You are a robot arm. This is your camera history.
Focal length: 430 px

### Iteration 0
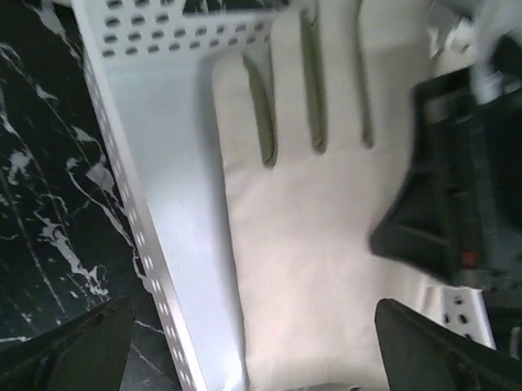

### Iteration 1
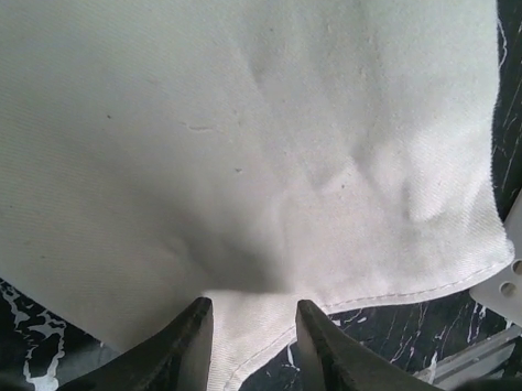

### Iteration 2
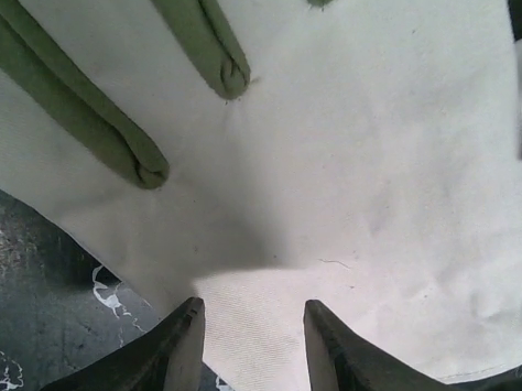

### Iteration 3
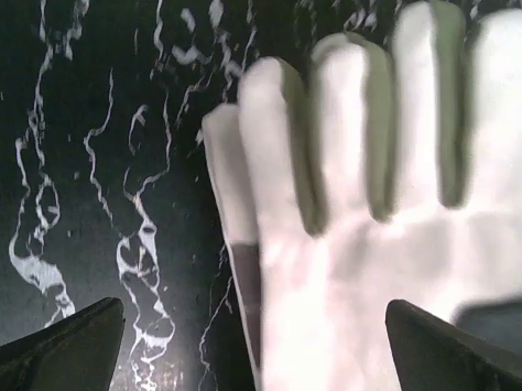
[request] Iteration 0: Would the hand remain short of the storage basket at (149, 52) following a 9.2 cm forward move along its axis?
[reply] yes
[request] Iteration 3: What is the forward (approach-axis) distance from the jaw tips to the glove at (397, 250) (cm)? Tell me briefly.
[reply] About 5.5 cm.
